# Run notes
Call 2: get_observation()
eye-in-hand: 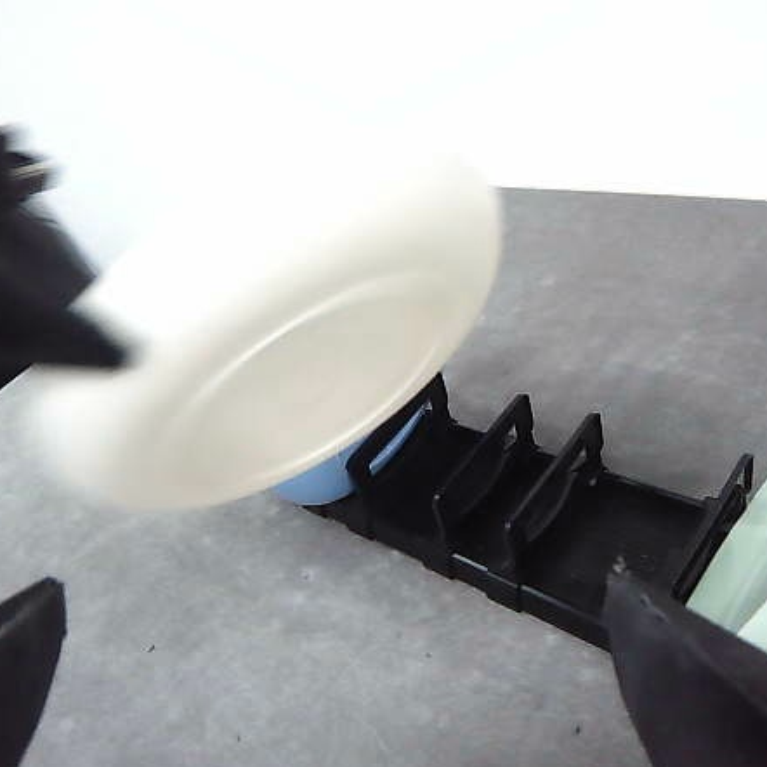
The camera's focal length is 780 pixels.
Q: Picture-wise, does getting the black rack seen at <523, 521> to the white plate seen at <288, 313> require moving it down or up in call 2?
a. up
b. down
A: a.
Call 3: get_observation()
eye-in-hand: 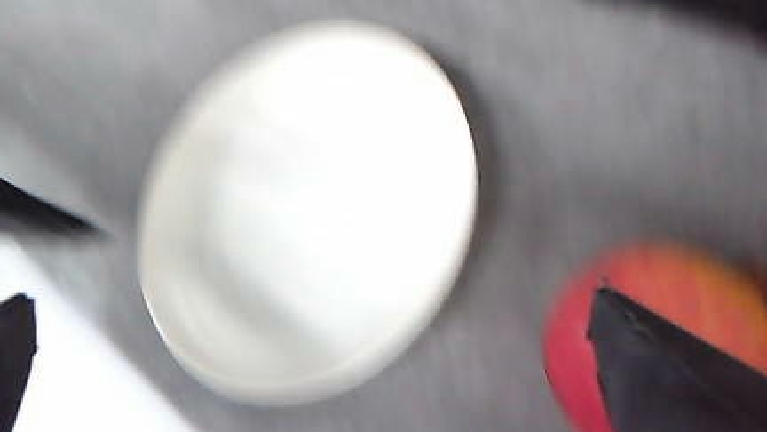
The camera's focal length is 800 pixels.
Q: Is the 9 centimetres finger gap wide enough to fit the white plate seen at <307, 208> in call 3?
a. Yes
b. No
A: b.
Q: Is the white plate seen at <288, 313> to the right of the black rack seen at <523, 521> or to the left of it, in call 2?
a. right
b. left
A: b.
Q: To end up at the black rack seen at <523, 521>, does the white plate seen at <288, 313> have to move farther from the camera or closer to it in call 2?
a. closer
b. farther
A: b.
